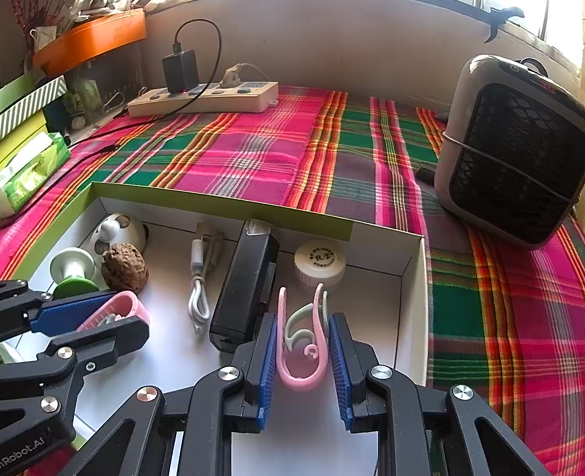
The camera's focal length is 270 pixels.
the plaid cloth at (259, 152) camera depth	25cm
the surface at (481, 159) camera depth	14cm
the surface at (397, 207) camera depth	20cm
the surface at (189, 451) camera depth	4cm
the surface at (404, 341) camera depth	12cm
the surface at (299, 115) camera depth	32cm
